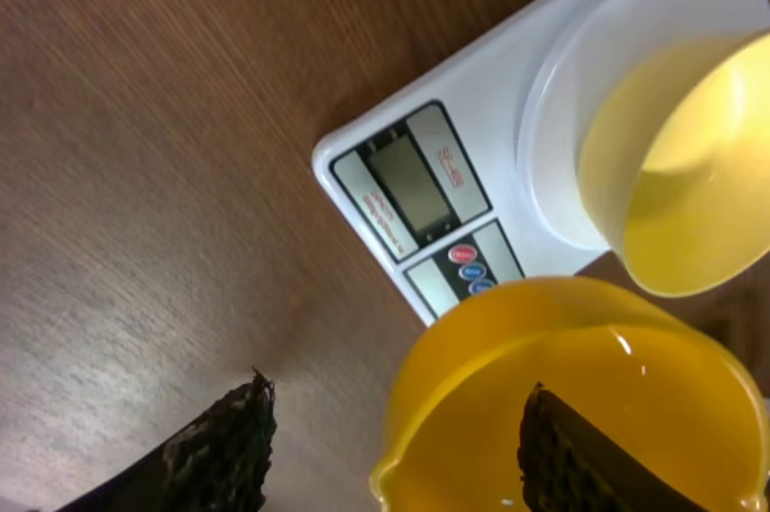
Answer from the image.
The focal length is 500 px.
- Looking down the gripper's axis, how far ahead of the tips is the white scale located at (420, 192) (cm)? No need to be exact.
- 15 centimetres
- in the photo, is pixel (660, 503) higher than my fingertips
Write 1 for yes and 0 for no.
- 0
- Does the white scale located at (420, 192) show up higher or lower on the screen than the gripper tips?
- higher
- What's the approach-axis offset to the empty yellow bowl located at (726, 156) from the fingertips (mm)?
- 174 millimetres
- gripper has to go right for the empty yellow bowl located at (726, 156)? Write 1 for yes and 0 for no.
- 1
